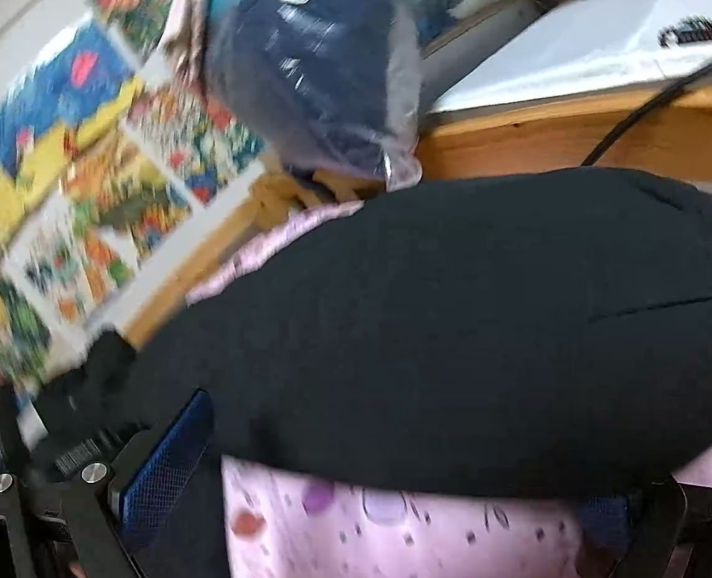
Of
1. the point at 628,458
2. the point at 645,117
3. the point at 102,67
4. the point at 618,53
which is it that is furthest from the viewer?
the point at 102,67

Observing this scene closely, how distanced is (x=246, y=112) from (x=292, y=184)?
427 mm

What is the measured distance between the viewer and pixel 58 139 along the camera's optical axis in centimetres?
78.4

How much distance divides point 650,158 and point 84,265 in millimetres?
1193

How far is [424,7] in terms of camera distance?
317 mm

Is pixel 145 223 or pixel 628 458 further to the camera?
pixel 145 223

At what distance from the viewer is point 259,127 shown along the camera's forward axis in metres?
0.38

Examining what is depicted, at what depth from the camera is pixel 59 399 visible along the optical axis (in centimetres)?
44.6

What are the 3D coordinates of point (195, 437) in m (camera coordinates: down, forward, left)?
(0.040, 0.093, 0.044)

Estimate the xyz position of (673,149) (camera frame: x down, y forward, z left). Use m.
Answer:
(-0.077, 0.148, -0.175)

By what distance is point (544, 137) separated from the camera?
225 millimetres

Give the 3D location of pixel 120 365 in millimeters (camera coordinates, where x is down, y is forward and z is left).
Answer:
(112, 478, 344)

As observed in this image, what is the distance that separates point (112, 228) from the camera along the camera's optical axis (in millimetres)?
916

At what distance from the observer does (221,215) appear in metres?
1.05

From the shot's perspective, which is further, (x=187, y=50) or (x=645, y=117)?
(x=187, y=50)

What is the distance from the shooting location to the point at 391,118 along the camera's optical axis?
0.990 feet

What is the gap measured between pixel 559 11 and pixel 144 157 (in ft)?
3.39

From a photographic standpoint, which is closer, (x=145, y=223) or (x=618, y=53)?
(x=618, y=53)

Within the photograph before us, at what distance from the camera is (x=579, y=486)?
6.7 cm

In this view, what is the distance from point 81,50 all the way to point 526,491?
4.301 ft

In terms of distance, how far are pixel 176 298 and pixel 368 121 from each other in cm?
86.4

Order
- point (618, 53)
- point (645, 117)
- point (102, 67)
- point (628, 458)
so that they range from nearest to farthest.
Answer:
point (628, 458) < point (645, 117) < point (618, 53) < point (102, 67)

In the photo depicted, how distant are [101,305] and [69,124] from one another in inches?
21.05
